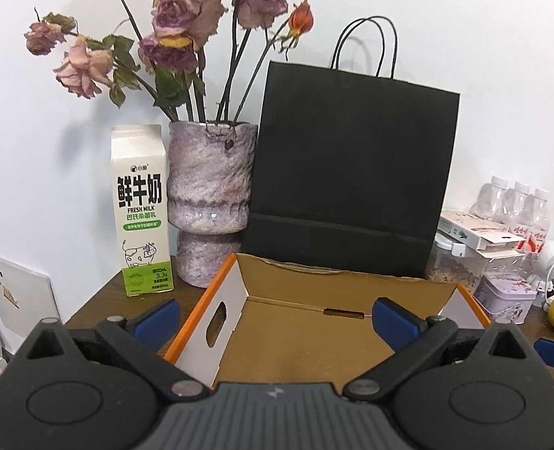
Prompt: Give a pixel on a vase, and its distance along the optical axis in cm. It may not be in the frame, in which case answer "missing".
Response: (211, 191), 37 centimeters

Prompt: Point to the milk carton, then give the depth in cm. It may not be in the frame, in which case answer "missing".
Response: (142, 211), 36 centimeters

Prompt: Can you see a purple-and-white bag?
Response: no

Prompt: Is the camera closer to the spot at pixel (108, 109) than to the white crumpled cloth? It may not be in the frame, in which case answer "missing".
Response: missing

